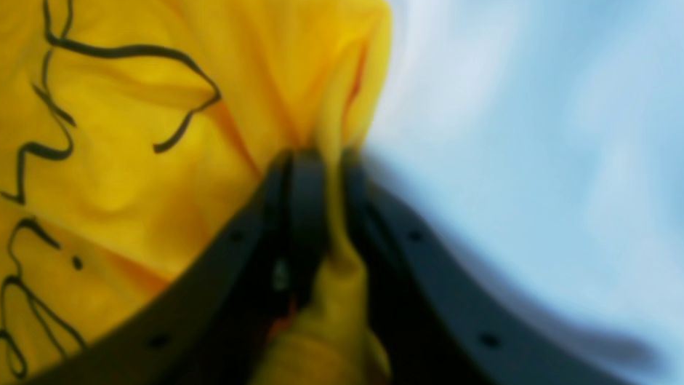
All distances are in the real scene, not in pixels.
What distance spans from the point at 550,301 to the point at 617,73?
5.8cm

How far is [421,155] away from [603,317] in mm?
60

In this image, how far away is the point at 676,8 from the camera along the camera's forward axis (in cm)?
9.6

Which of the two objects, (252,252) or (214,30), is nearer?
(252,252)

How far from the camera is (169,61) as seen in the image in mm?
129

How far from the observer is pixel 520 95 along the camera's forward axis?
10.6 cm

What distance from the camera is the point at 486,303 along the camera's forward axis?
0.217ft

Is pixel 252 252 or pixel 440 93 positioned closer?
pixel 252 252

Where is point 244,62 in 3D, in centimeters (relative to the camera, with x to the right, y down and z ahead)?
(-2.9, -3.8, 11.8)

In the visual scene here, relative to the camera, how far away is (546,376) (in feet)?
0.17

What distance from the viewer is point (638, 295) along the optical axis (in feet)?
0.31

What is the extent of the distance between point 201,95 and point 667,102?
0.412 ft

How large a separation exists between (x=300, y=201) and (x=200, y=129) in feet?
0.17

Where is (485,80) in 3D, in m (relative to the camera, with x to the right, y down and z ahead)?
(0.038, -0.030, 0.109)

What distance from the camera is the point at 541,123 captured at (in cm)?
10.4

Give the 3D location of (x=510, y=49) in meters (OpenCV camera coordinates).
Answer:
(0.044, -0.038, 0.107)

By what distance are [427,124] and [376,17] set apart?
33mm

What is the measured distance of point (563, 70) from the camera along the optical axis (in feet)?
0.34

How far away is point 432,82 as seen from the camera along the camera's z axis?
113 mm

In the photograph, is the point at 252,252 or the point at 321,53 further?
the point at 321,53

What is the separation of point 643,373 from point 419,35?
10.2 centimetres
